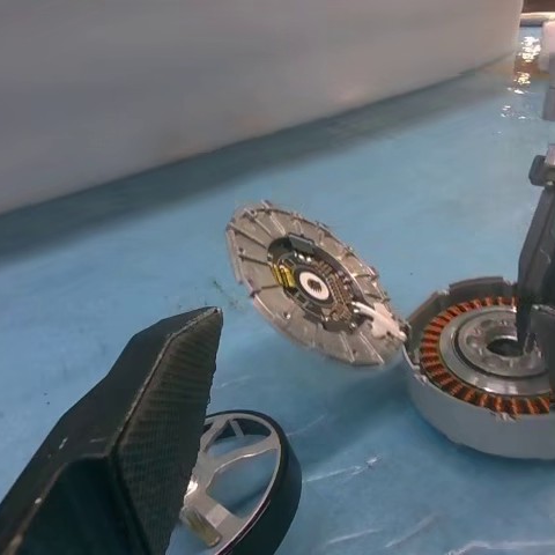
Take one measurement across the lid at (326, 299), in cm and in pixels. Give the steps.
Physical size ~ 9.7 cm
Edge pixels: (235, 214), (388, 358)
Size in the image = sqrt((388 - 235)**2 + (358 - 214)**2) = 210 px
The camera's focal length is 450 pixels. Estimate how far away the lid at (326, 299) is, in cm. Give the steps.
Distance = focal length * physical size / size in the image = 450 * 9.7 / 210 = 20.8 cm
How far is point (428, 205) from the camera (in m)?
0.409
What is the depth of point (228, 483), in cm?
19.5
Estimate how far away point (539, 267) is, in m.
0.184
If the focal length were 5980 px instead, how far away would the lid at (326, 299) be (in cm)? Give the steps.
Distance = focal length * physical size / size in the image = 5980 * 9.7 / 210 = 276.2 cm
